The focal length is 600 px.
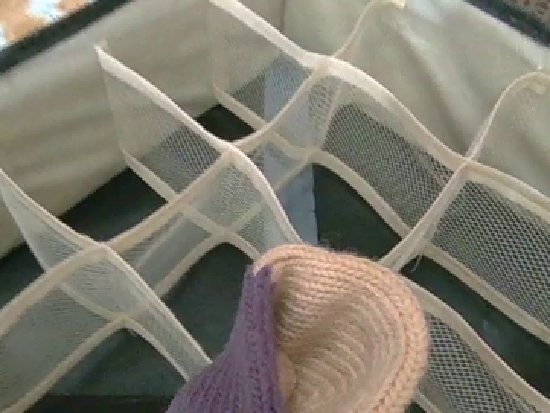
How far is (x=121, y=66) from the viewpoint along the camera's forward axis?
0.253 metres

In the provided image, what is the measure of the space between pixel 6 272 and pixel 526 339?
252 mm

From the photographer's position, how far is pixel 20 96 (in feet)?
0.774

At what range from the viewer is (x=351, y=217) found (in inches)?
12.42

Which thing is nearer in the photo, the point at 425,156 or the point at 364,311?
the point at 364,311

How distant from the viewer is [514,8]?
0.262 meters

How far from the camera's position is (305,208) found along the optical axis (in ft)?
1.040

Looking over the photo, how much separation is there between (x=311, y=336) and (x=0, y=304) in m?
0.230

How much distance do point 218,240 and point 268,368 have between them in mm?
212

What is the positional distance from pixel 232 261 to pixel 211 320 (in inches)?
1.31

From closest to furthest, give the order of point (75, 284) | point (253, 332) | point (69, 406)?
point (253, 332) → point (75, 284) → point (69, 406)

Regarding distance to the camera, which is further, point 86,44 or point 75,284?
point 86,44

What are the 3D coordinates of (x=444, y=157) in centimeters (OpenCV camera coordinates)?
(6.7, -1.9, 24.3)

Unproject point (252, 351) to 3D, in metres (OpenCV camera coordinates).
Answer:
(-0.003, 0.019, 0.078)

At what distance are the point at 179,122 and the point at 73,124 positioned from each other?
5.6 cm

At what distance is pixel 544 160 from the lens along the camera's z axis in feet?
0.902

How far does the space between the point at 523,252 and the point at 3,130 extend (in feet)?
0.729

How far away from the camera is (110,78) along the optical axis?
260mm

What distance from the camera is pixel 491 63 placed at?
0.878 feet

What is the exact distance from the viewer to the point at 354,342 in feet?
0.282

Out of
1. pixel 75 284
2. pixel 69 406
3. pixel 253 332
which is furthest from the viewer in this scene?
pixel 69 406

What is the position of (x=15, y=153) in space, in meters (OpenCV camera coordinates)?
(-0.111, -0.023, 0.252)

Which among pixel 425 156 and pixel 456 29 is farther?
pixel 456 29
